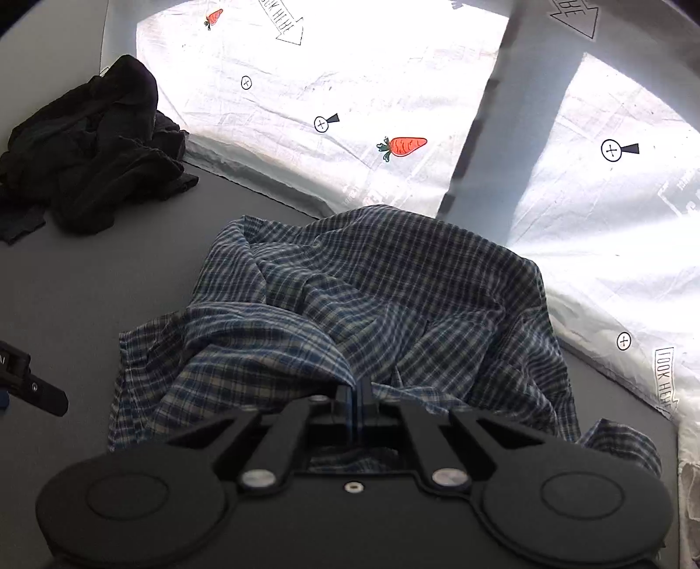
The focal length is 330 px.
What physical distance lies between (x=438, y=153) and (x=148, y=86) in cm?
58.4

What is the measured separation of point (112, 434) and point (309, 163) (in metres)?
0.47

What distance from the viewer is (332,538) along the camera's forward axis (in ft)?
0.14

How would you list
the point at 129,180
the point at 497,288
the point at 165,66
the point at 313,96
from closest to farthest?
1. the point at 497,288
2. the point at 129,180
3. the point at 313,96
4. the point at 165,66

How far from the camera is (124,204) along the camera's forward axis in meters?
0.41

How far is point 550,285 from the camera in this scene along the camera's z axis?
1.299 ft

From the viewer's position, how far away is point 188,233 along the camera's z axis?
39.1 centimetres

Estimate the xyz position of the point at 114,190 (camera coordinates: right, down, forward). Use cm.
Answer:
(-34.1, -16.0, 34.4)

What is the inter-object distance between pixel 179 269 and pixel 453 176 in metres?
0.35

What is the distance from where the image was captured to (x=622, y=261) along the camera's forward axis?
32.0 centimetres

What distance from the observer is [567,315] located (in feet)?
1.30

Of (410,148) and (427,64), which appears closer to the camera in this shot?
(427,64)

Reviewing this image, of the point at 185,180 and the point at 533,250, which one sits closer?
the point at 533,250

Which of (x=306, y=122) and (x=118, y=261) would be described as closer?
(x=118, y=261)

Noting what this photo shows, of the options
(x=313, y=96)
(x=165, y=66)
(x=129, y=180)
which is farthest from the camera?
(x=165, y=66)

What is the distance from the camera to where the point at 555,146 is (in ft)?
0.96

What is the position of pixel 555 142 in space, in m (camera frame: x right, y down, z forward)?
(0.228, -0.186, 0.290)

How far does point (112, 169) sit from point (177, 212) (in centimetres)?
13.4

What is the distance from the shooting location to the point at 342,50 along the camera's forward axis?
35.8 cm

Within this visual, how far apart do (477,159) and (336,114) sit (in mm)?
218

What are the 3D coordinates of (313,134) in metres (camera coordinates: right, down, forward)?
(-0.070, -0.268, 0.462)

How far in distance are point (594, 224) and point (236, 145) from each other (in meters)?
0.62

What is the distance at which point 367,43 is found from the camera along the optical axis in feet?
1.10
